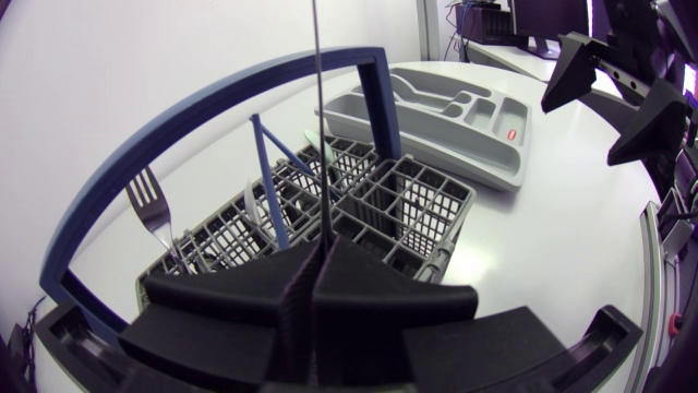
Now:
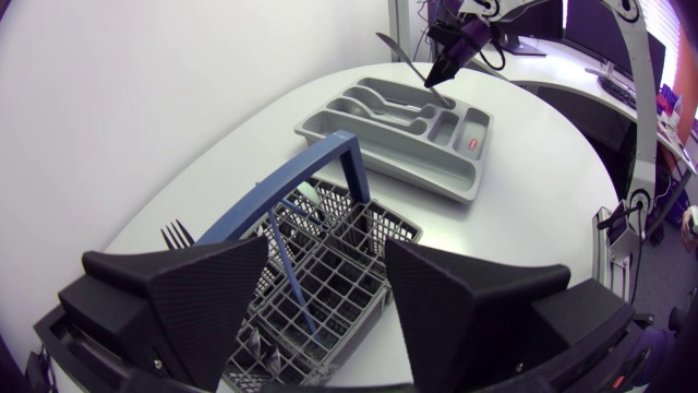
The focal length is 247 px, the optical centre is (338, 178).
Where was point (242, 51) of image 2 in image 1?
[265, 37]
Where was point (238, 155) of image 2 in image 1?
[252, 140]
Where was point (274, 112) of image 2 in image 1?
[296, 102]
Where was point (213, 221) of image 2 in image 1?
[214, 203]
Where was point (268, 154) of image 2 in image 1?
[285, 138]
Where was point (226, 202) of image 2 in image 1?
[232, 184]
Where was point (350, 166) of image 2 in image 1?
[377, 97]
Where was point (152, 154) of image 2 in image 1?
hidden
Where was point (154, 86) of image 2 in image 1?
[170, 63]
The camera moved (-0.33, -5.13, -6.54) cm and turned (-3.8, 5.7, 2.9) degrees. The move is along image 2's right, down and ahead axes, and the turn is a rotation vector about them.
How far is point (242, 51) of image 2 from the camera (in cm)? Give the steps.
Same point in image 1: (265, 37)
Lens distortion: too large to triangulate
Depth ≈ 58.3 cm
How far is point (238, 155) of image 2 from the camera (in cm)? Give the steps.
Same point in image 1: (252, 140)
Lens distortion: small
Without the rotation = (252, 140) rotated by (3.8, -5.7, -2.9) degrees = (220, 126)
Shift in y = 126 − 155 = -29 px
Pixels from centre = 126 − 178 = -52 px
Depth = (focal length × move down − pixels from centre × move ahead) / shift = (247 × (-5.13) − (-52) × (-6.54)) / (-29) = (-1267.11 − 340.08) / (-29) = -1607.19 / (-29) = 55.4 cm
